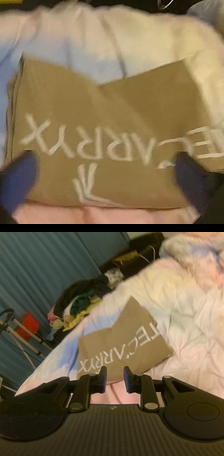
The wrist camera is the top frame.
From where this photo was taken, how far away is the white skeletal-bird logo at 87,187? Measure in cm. 28.8 centimetres.
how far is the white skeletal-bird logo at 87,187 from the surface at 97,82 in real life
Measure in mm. 218 millimetres.
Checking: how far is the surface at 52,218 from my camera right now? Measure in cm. 29.1 centimetres.
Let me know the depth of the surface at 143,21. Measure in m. 0.629 metres.
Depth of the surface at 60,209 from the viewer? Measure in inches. 11.9 inches.
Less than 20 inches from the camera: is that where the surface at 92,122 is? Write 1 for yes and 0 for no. 1
